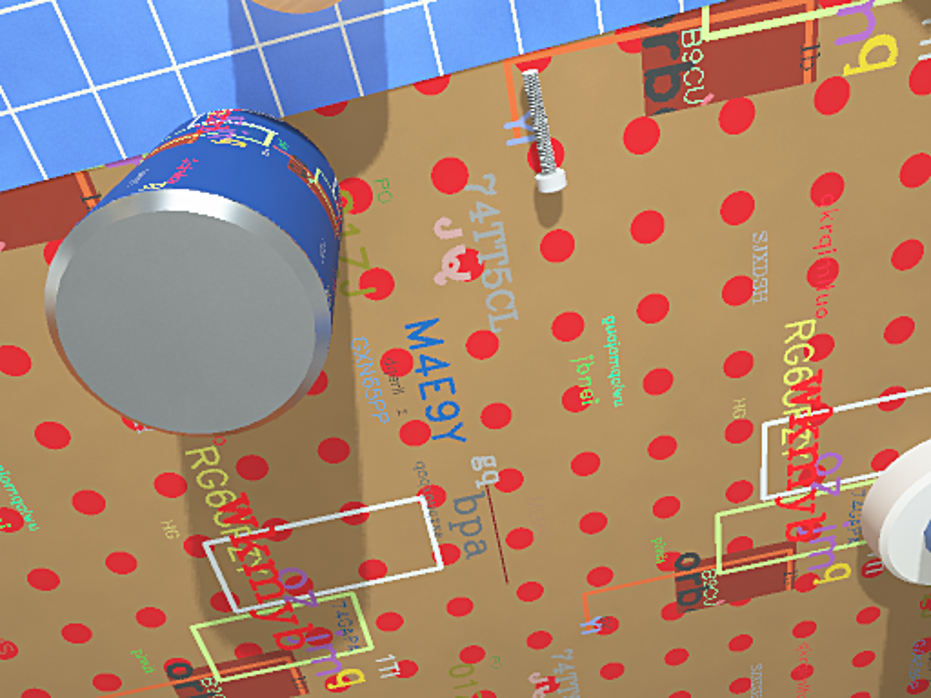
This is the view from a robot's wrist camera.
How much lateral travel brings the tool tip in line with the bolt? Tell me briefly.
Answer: Something like 2.8 cm to the right.
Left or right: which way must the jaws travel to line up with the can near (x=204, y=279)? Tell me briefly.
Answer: My answer: left.
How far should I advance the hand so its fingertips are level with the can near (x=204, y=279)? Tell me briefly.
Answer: 10.9 cm from the fingertips.
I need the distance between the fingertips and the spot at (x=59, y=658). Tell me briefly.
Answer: 41.3 cm away.
